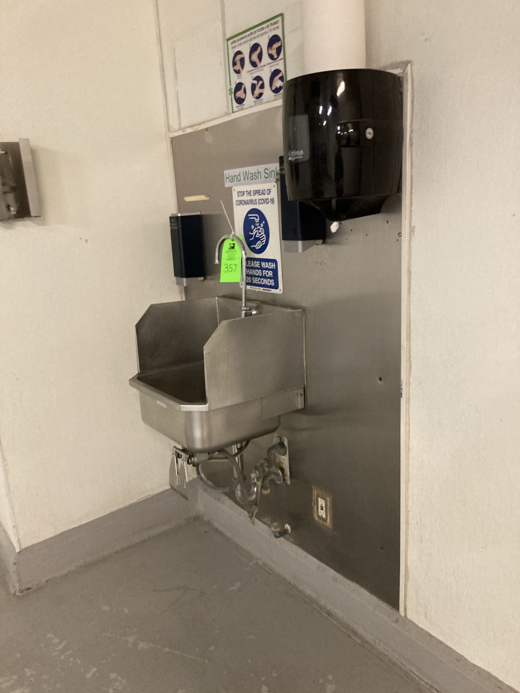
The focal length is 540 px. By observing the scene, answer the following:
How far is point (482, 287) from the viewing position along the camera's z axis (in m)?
1.09

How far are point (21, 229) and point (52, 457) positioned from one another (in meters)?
0.75

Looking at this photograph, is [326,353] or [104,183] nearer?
[326,353]

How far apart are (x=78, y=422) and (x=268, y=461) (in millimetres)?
679

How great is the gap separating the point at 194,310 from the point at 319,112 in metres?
0.90

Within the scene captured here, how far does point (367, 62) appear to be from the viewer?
1.21 metres

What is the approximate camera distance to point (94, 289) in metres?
1.83

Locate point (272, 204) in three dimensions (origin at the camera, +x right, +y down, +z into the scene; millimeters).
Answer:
(36, -401, 1532)

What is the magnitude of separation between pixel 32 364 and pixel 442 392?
126 cm

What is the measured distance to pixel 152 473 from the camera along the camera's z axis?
209cm

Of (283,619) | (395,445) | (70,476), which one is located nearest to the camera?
(395,445)

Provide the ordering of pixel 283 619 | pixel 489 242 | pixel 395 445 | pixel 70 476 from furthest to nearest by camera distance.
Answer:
pixel 70 476, pixel 283 619, pixel 395 445, pixel 489 242

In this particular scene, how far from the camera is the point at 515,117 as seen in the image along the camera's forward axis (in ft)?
3.22

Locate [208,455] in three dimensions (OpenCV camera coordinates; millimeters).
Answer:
(-155, 326, 1628)

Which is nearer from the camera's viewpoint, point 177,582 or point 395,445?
point 395,445

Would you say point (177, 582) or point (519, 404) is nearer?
point (519, 404)

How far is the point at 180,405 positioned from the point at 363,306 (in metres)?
0.54

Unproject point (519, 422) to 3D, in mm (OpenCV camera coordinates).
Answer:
(512, 151, 1074)

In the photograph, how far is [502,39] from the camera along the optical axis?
98cm

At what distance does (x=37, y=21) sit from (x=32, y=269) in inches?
28.5

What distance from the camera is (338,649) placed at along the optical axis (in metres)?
1.48

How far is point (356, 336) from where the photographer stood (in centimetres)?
138

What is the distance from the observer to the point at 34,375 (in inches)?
69.4
